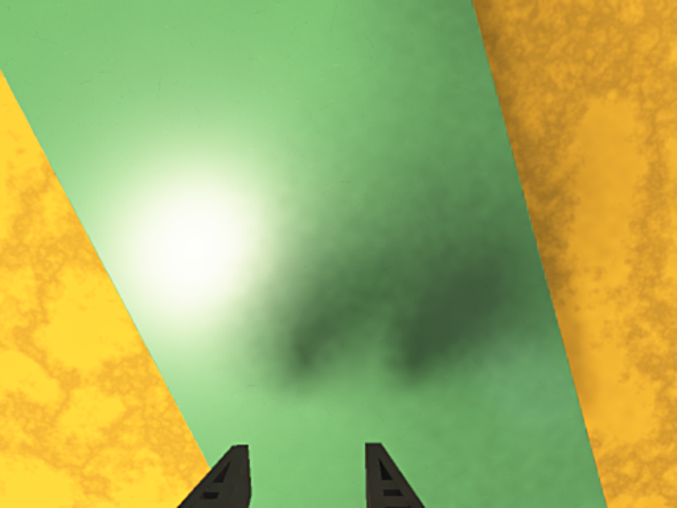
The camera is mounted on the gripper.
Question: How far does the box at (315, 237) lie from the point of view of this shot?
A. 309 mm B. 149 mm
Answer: B.

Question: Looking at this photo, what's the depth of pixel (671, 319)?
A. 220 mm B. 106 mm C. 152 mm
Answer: A.

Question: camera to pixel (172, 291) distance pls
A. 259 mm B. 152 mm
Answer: B.

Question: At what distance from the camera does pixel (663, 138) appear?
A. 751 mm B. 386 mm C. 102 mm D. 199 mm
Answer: D.

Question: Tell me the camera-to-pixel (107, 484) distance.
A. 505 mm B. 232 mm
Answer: B.

